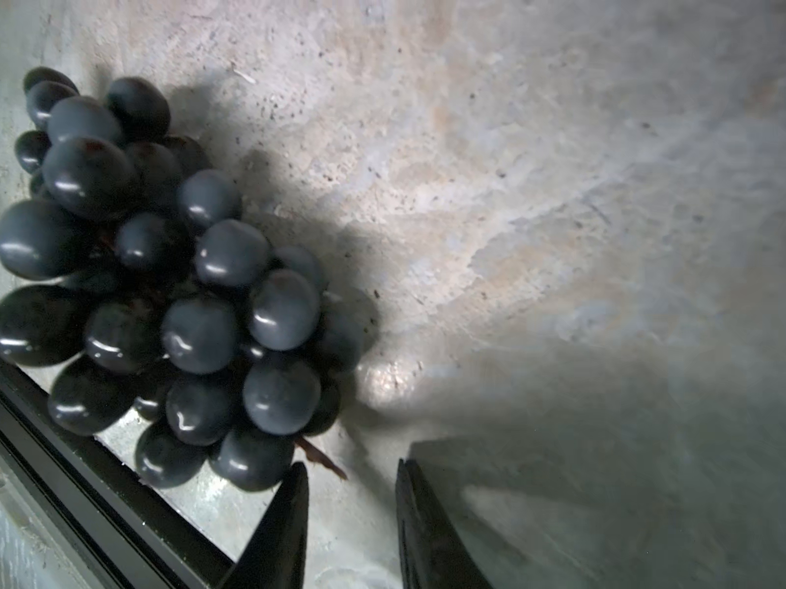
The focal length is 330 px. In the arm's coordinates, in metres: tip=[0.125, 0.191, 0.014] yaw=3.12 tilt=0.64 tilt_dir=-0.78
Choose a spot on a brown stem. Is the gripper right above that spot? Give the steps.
Brown stem: at (321, 457)
Spot straight below the gripper: (362, 462)
Gap right in the picture ≈ -0.014 m
Gap up in the picture ≈ -0.001 m
Picture right, in the arm's axes = (cos(yaw), sin(yaw)) = (cos(3.12), sin(3.12)) = (-1.000, 0.022)
Picture up, in the arm's axes = (-sin(yaw), cos(yaw)) = (-0.022, -1.000)
Move = gap right * picture right + gap up * picture up = -0.014 * (-1.000, 0.022) + (-0.001) * (-0.022, -1.000) = (0.014, 0.001) m
Goal = tip + move = (0.125, 0.191) + (0.014, 0.001) = (0.139, 0.192) m
Distance to move = sqrt(0.014^2 + 0.001^2) = 0.014 m
Lined up (within 0.02 m)? 0.014 < 0.02, so yes
